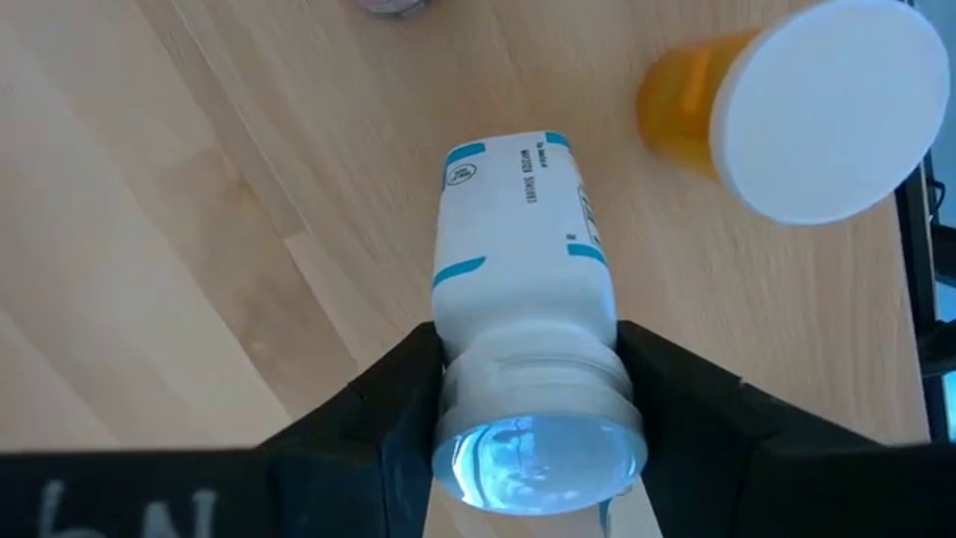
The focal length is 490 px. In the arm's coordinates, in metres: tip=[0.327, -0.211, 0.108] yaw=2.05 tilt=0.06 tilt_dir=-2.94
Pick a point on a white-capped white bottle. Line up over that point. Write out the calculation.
White-capped white bottle: pixel (539, 455)
Going straight down, the gripper lands at: (522, 350)
Gap right in the image ≈ 0.000 m
Gap up in the image ≈ -0.006 m
Image right, in the arm's axes = (cos(yaw), sin(yaw)) = (cos(2.05), sin(2.05)) = (-0.461, 0.887)
Image up, in the arm's axes = (-sin(yaw), cos(yaw)) = (-0.887, -0.461)
Move = gap right * image right + gap up * image up = 0.000 * (-0.461, 0.887) + (-0.006) * (-0.887, -0.461) = (0.005, 0.003) m
Target = tip + move = (0.327, -0.211) + (0.005, 0.003) = (0.332, -0.208) m
Length of the move = sqrt(0.005^2 + 0.003^2) = 0.006 m
Lined up to begin with (within 0.02 m)? 0.006 < 0.02, so yes
